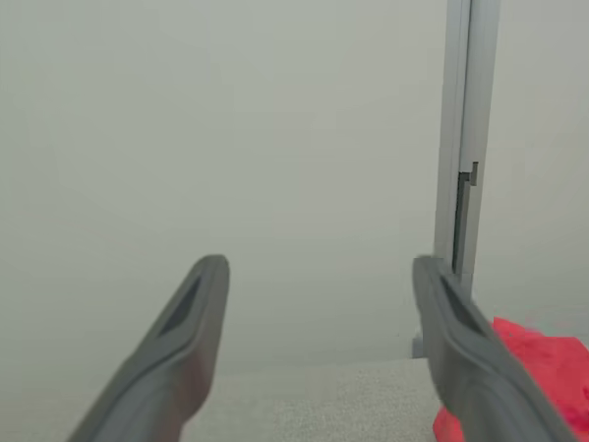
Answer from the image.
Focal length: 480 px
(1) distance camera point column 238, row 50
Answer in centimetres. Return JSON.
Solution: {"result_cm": 61.9}
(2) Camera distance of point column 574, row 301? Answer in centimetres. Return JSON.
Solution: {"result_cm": 72.7}
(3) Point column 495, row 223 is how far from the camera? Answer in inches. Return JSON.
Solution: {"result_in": 27.2}
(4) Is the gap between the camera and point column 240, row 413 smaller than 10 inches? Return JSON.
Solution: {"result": false}
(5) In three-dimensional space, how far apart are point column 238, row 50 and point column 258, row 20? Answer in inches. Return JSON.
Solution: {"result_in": 1.7}
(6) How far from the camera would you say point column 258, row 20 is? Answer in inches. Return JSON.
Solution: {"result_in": 24.0}
